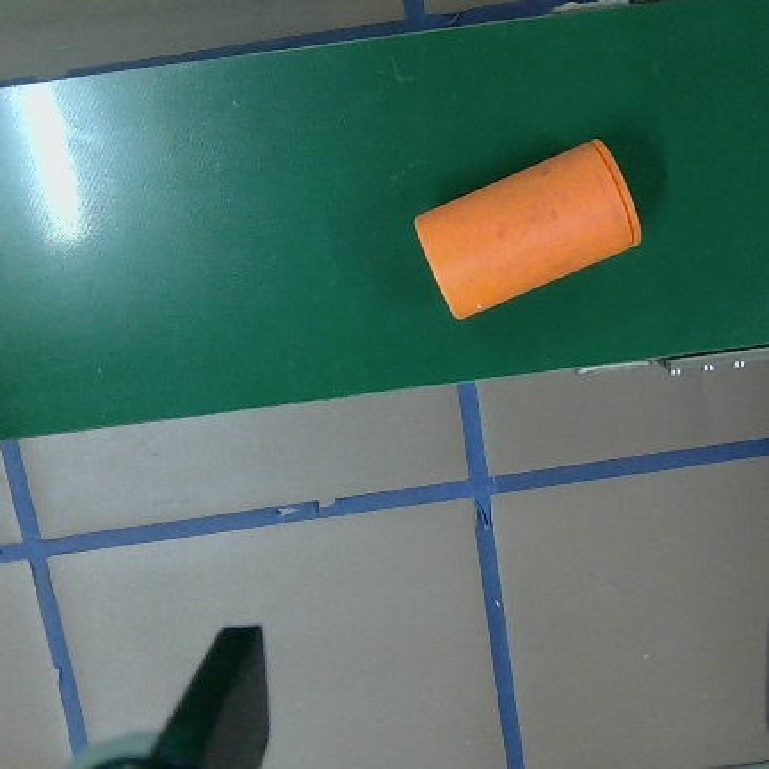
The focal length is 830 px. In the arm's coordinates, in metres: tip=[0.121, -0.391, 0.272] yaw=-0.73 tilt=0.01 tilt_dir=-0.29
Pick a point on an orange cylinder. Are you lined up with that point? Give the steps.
Orange cylinder: pixel (559, 216)
Spot straight below the gripper: (471, 393)
Error right in the picture ≈ 0.033 m
Error up in the picture ≈ 0.089 m
Picture right, in the arm's axes = (cos(yaw), sin(yaw)) = (cos(-0.73), sin(-0.73)) = (0.745, -0.667)
Picture up, in the arm's axes = (-sin(yaw), cos(yaw)) = (0.667, 0.745)
Move = error right × picture right + error up × picture up = 0.033 × (0.745, -0.667) + 0.089 × (0.667, 0.745) = (0.084, 0.044) m
Goal = tip + move = (0.121, -0.391) + (0.084, 0.044) = (0.205, -0.347) m
Length of the move = √(0.084² + 0.044²) = 0.095 m
Lined up (within 0.02 m)? 0.095 ≥ 0.02, so no
